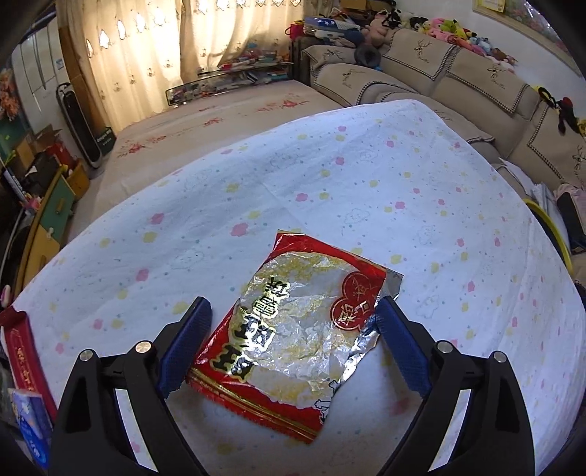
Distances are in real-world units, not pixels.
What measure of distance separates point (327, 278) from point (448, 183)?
0.536 ft

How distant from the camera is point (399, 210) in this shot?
15.4 cm

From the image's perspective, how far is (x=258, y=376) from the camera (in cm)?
8.9

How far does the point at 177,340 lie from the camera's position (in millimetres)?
75

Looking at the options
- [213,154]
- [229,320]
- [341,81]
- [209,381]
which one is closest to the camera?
[209,381]

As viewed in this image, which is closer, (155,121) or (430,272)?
(430,272)

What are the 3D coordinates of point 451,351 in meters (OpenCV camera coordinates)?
(0.060, 0.041, 0.060)

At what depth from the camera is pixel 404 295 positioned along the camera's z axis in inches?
4.79

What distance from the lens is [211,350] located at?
9.3cm

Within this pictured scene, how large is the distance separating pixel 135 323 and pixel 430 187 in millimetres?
248

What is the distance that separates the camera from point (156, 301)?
116 millimetres

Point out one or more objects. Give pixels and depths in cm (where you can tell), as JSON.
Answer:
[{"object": "flowered tablecloth", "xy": [330, 183], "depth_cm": 16.3}, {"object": "blue packet", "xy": [33, 428]}, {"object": "red box", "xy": [22, 359]}]

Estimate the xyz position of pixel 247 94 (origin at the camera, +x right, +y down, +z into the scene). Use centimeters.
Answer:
(-36.4, -125.8, 160.6)

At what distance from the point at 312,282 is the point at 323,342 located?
3.2 centimetres

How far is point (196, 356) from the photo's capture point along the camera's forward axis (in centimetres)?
9.0

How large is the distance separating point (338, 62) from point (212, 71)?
4.178 ft

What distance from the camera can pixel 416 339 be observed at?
2.88 inches

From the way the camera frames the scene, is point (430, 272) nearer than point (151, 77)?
Yes
